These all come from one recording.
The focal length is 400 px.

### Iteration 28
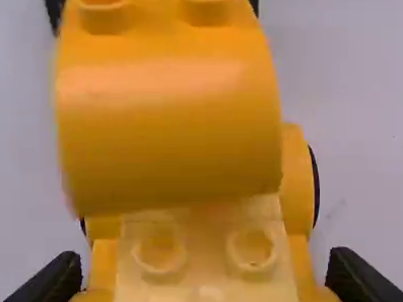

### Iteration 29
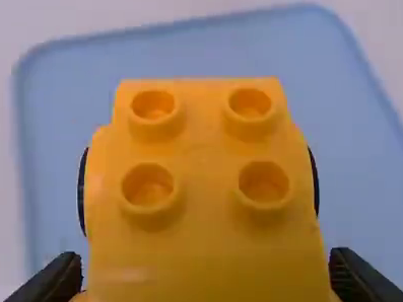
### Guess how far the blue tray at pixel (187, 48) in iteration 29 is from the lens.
roughly 0.317 m

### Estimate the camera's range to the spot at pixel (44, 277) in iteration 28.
roughly 0.080 m

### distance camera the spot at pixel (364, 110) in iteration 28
roughly 0.155 m

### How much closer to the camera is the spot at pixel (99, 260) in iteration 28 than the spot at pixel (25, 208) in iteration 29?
0.183 m

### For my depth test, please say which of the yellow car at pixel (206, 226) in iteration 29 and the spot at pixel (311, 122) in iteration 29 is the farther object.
the spot at pixel (311, 122) in iteration 29

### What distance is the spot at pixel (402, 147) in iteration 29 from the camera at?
roughly 0.295 m

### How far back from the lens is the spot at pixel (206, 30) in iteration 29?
roughly 0.326 m

